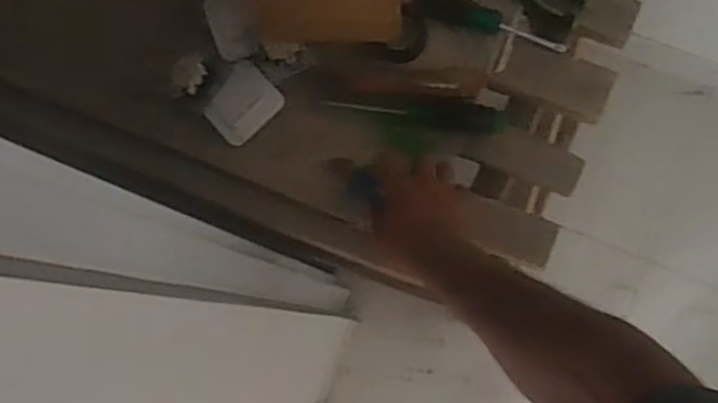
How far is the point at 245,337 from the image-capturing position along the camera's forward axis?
4.245ft

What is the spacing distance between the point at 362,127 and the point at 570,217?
2.297 feet

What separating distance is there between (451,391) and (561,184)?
0.666 m

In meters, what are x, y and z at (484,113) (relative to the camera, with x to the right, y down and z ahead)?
(0.133, -0.093, 0.713)

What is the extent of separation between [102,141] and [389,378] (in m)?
0.741

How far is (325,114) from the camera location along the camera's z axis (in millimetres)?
776

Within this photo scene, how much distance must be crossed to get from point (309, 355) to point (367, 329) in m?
0.122

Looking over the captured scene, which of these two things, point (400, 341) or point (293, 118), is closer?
point (293, 118)

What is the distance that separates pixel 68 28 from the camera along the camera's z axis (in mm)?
803

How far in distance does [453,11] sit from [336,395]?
32.37 inches

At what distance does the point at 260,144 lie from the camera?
778 mm

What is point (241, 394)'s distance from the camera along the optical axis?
4.240ft

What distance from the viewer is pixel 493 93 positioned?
758mm

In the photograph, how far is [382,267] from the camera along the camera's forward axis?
2.595 feet

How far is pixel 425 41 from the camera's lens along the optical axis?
75.8 centimetres

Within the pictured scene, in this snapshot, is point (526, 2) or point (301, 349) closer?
point (526, 2)

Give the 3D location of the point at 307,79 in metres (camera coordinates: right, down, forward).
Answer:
(-0.058, -0.138, 0.774)

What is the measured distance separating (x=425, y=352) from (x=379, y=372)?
0.097m

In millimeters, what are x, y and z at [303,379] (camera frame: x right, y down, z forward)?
(-106, 342, 1306)

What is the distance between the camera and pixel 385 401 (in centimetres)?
129.3
